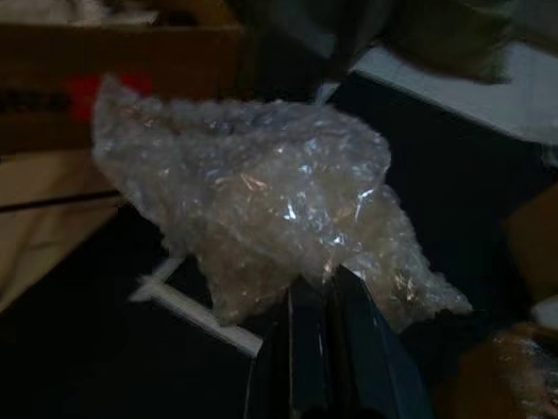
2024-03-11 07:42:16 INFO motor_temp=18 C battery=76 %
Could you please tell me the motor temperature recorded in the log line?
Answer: The motor temperature was 18 C.
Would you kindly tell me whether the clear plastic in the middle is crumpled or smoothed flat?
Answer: It is crumpled.
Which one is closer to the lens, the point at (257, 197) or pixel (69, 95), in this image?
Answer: The point at (257, 197) sits closer.
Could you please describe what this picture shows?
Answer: A dark gripper is reaching toward a crumpled piece of clear plastic wrap on a dark surface marked with pale lines, with cardboard boxes around the edges.
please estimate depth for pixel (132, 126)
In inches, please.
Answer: That's 5.7 in.
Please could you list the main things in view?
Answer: Clear plastic wrap, gripper fingers, cardboard boxes, pale lines
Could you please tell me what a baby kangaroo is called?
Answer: A joey
